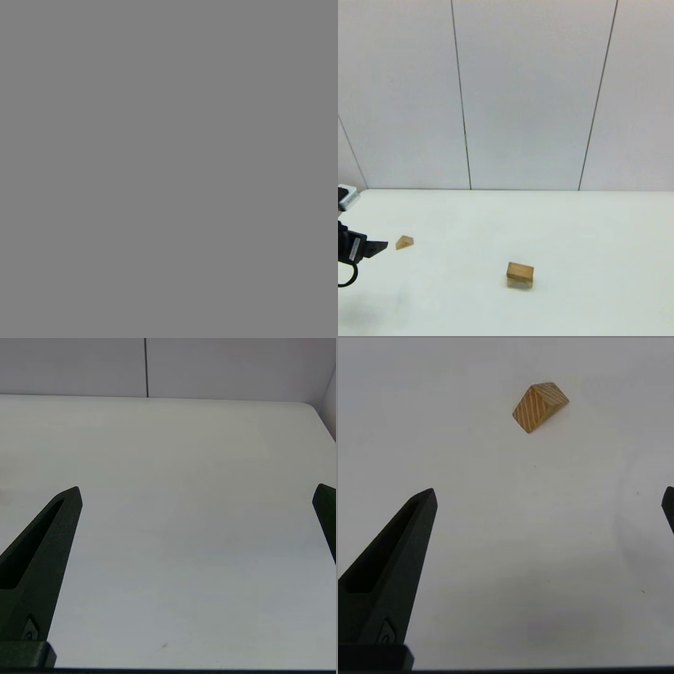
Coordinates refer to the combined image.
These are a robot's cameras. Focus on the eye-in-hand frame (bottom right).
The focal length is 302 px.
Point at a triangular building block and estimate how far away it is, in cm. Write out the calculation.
Location: (539, 405)
Opposite edges: (516, 421), (558, 387)
Size in pixels = sqrt((558 - 516)**2 + (421 - 387)**2) = 54 px
True size ~ 4.7 cm
Depth = focal length * true size / size in pixels = 302 * 4.7 / 54 = 26.3 cm
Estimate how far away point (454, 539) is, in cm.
26.6
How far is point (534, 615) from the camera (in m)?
0.255
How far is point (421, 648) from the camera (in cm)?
26.0
